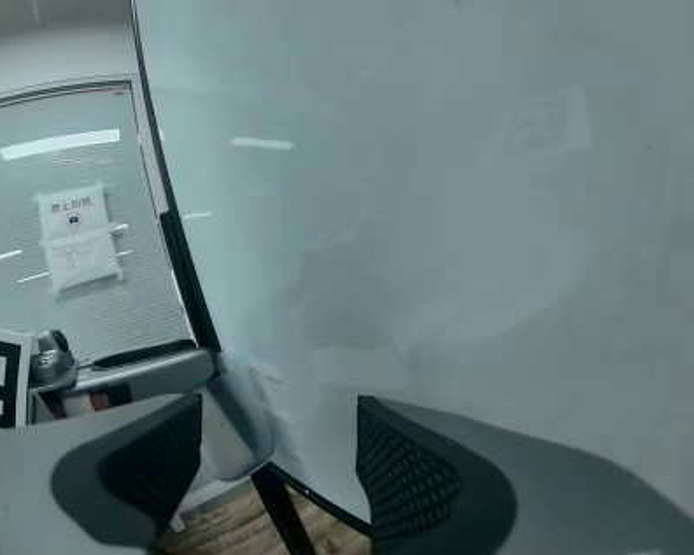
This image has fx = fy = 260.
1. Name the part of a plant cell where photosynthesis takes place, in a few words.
The chloroplast
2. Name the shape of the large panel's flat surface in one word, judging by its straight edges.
Rectangular
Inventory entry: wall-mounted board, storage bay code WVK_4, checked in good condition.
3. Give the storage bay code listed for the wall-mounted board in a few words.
WVK_4
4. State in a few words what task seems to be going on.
Open gripper facing a whiteboard-like panel; exact task unclear
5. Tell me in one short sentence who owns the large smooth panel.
I can't tell from the photo who owns the panel.
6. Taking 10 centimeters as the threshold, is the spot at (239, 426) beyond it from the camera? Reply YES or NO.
YES
